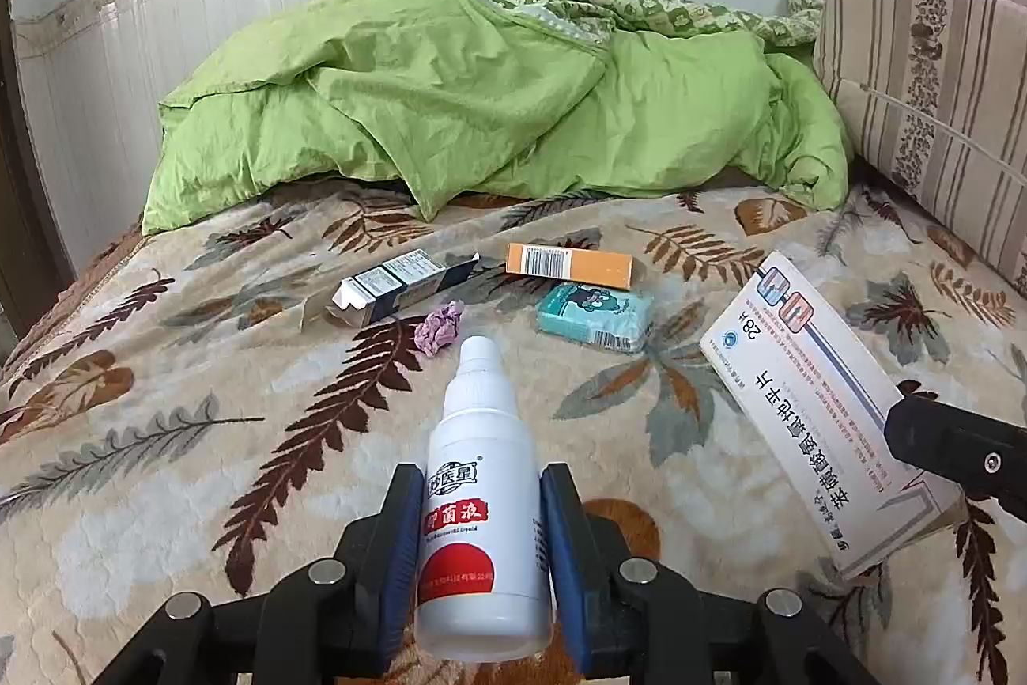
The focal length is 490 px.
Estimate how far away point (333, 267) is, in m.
0.430
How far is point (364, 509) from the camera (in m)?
0.220
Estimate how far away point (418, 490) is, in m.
0.108
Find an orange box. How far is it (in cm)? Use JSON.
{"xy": [568, 265], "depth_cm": 35.3}
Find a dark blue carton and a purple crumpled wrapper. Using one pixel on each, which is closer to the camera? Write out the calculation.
Dark blue carton: at (398, 293), depth: about 35.2 cm
Purple crumpled wrapper: at (442, 328), depth: about 31.7 cm
Comparison: 31.7 < 35.2
Closer to the camera: purple crumpled wrapper
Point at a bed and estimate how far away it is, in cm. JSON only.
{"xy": [114, 419], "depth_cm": 27.7}
